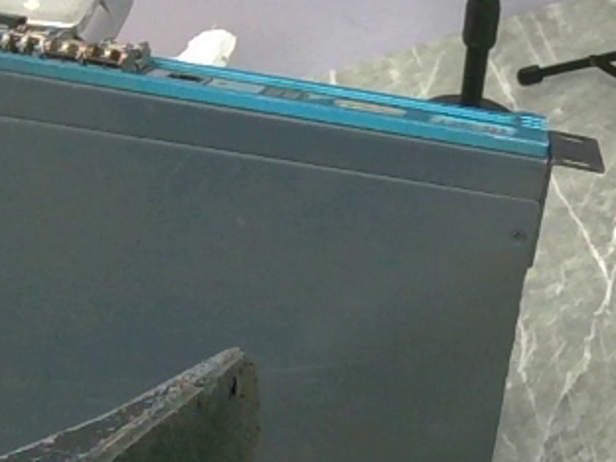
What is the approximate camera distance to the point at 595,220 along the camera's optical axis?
25.20 inches

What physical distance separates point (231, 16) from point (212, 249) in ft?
1.324

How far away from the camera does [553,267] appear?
0.611 m

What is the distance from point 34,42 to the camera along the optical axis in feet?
1.076

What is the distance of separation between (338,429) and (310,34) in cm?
45.8

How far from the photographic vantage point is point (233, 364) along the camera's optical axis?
0.470 ft

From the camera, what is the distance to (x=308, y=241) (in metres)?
0.317

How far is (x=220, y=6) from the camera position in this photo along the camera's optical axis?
2.241ft

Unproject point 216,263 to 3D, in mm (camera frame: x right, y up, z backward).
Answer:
(-31, -12, -329)

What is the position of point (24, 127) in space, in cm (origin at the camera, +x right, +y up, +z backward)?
(-9.4, 3.5, -32.6)

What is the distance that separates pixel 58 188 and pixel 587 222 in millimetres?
430

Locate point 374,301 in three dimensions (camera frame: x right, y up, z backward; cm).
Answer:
(2.5, -2.6, -32.0)

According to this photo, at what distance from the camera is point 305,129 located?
30.2 cm

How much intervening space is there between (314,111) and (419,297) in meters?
0.077

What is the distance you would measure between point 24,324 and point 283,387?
0.101m

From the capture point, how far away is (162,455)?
0.113 meters

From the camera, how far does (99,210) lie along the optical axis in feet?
1.088

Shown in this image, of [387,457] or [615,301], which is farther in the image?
[615,301]

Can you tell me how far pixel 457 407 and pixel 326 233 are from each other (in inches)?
3.38
